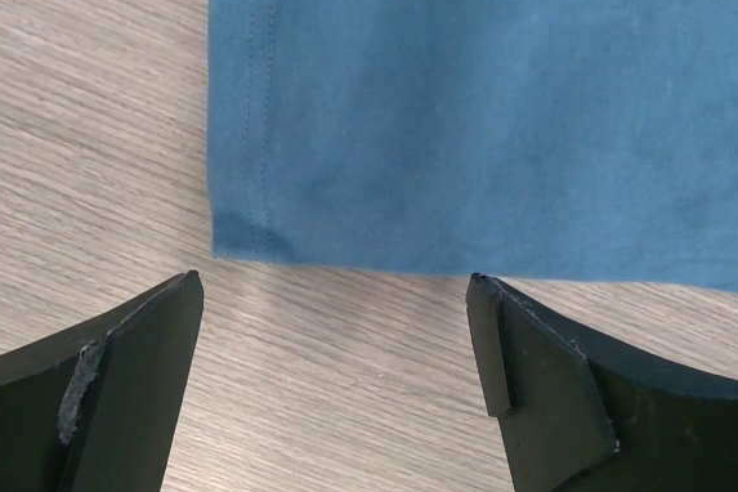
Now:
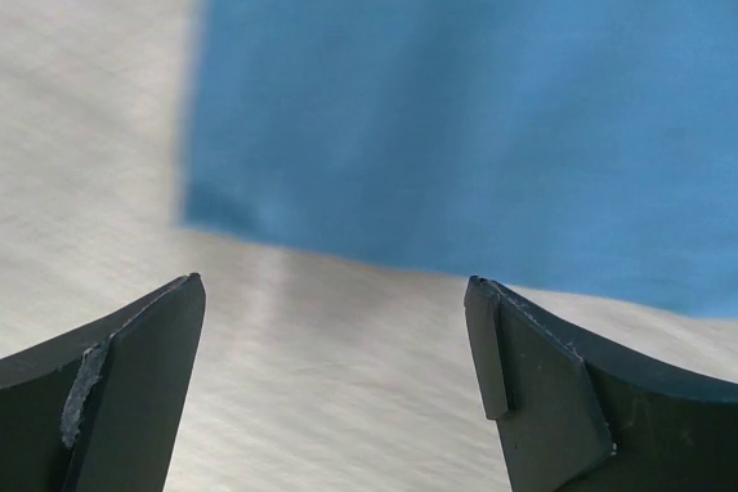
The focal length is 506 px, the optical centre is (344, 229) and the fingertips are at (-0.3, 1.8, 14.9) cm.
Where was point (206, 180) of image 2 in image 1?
[225, 207]
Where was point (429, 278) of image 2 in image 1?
[456, 283]
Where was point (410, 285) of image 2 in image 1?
[438, 289]
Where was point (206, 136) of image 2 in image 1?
[223, 164]
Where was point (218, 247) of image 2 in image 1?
[247, 273]
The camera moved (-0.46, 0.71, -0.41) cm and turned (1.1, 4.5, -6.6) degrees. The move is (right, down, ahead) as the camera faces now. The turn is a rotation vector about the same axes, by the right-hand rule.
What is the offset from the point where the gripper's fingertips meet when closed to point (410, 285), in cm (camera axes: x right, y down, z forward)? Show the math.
In image 1: (438, 289)
Lens distortion: small
Without the rotation = (438, 289) rotated by (-1.1, -4.5, 6.6) degrees = (390, 306)
Shift in y = 306 - 285 = 21 px
Pixels from centre = 306 - 229 = 77 px
Depth = (focal length · move down - pixels from centre · move ahead) / shift = (506 · 0.71 - 77 · (-0.41)) / 21 = (359.26 - (-31.57)) / 21 = 390.83 / 21 = 18.6 cm
Right of the camera = (x - centre x) · depth / focal length = (410 - 344) · 18.6 / 506 = 2.4 cm
Down from the camera = (y - centre y) · depth / focal length = (285 - 229) · 18.6 / 506 = 2.1 cm
From the fingertips = (right, down, depth) - fingertips = (2.4, 2.1, 18.6) - (-0.3, 1.8, 14.9) = (2.7, 0.3, 3.7) cm
Between the fingers? no
